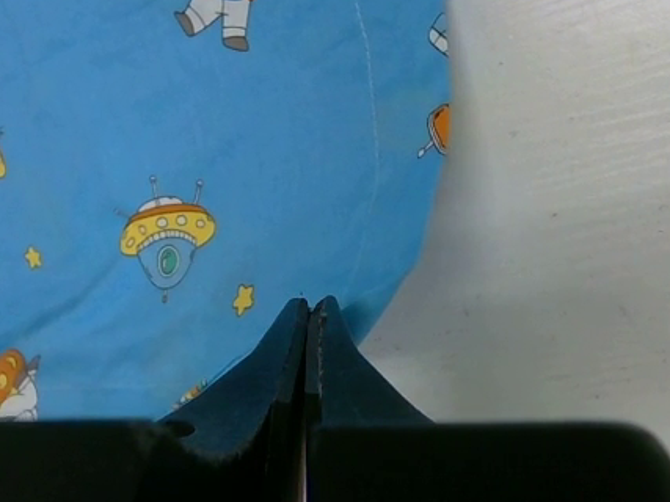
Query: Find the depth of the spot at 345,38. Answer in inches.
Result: roughly 8.2 in
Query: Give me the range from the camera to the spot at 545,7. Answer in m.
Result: roughly 0.181 m
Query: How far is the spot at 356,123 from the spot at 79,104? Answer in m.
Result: roughly 0.132 m
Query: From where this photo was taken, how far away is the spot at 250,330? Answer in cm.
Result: roughly 24.3 cm
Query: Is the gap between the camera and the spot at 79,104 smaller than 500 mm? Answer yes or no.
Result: yes
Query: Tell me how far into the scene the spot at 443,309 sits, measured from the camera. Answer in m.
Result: roughly 0.220 m
